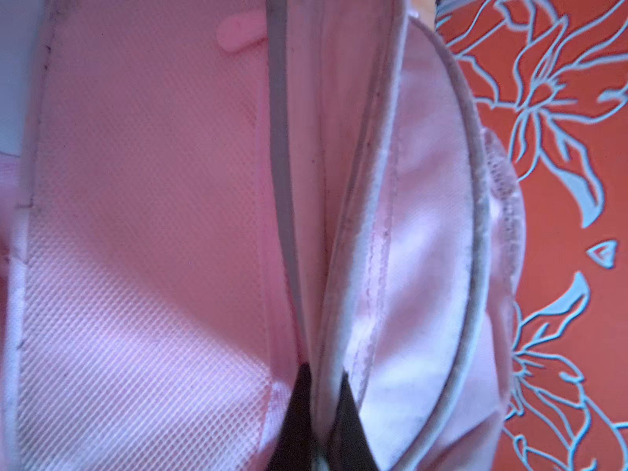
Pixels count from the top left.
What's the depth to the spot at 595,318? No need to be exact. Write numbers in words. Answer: Forty-three centimetres
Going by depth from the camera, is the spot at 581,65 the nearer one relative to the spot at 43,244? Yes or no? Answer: No
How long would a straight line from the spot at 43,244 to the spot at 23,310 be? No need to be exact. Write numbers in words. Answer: Two centimetres
